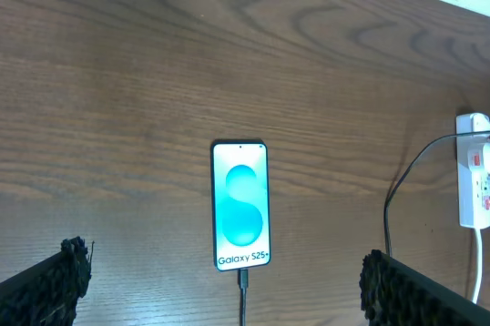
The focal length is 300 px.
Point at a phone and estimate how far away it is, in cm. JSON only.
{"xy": [241, 222], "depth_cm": 37.1}
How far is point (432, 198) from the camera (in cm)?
51.0
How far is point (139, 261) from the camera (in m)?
0.334
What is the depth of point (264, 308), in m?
0.388
